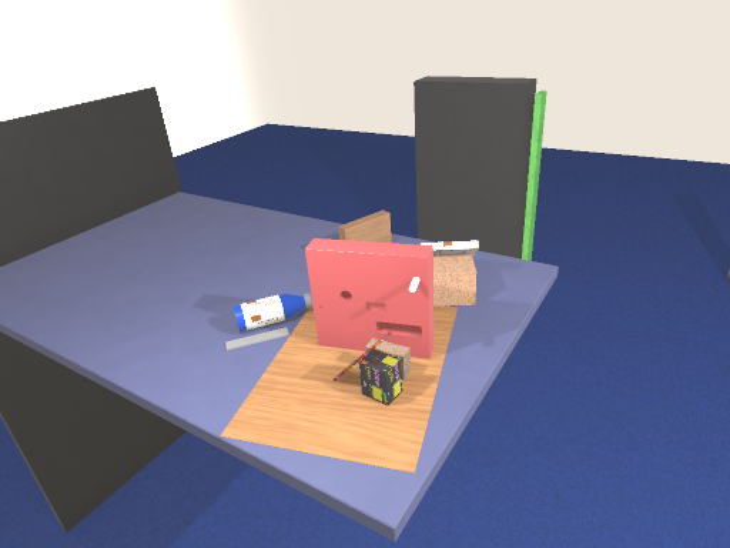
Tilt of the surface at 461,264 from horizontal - 1 deg
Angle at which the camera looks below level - 29 deg
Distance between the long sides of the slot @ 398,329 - 2.4 cm
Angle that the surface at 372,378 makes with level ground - 90 deg
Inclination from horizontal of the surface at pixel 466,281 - 90 deg
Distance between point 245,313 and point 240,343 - 5.9 cm
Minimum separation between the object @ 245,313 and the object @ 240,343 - 1.5 cm
